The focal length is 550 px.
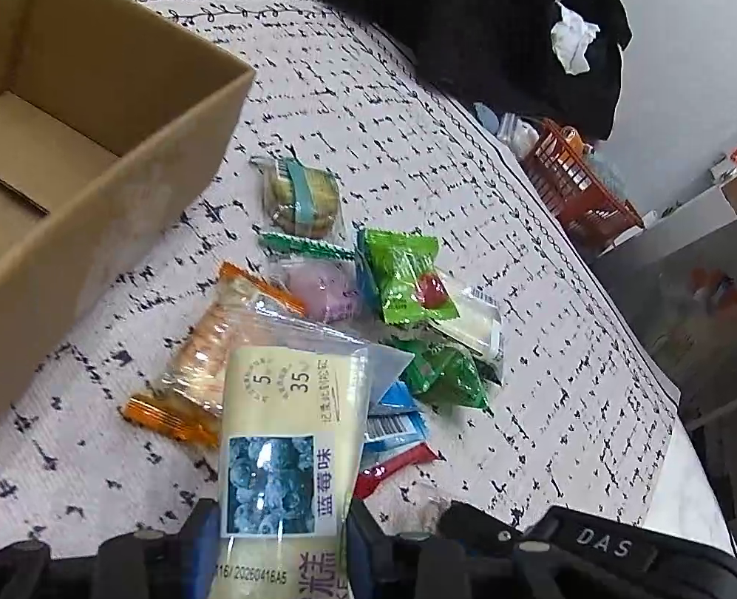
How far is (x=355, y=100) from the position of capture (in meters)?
0.466

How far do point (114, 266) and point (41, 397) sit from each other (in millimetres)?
62

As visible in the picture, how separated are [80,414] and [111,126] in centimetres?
16.2

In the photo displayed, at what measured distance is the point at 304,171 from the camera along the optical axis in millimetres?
343

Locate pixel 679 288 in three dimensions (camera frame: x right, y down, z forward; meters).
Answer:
(0.514, -0.036, 0.801)

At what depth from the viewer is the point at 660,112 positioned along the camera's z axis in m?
0.831

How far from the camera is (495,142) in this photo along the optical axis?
0.588 m

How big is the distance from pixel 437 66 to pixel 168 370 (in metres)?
0.469

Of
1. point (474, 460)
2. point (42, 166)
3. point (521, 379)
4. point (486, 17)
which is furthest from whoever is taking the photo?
point (486, 17)

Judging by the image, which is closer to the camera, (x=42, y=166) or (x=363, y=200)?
(x=42, y=166)

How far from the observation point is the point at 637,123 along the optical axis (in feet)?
2.829

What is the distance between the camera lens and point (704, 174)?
0.810 m

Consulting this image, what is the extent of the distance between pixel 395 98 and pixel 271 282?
11.70 inches

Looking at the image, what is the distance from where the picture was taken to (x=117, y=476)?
0.186m

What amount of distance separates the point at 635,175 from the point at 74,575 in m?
1.011

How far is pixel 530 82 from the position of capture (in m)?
0.654

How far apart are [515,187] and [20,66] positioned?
46.3 cm

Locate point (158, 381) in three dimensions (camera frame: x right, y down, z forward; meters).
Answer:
(-0.088, 0.034, 0.218)

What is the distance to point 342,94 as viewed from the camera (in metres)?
0.460

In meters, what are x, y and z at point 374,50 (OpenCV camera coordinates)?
(0.015, -0.271, 0.555)

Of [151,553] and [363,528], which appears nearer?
[151,553]

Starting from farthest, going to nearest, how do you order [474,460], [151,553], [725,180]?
[725,180] → [474,460] → [151,553]
